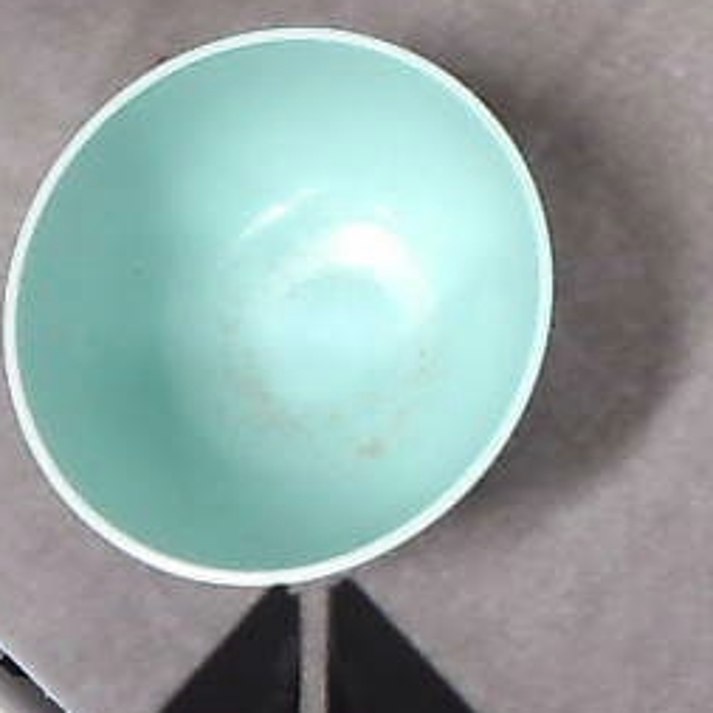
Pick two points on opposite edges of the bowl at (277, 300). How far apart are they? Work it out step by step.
Physical span: about 11.8 cm
Edges: (4, 307), (550, 307)
Span in pixels = 550 - 4 = 546 px
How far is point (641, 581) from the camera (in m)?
0.28
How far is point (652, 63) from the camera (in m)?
0.31
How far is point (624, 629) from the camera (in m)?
0.28
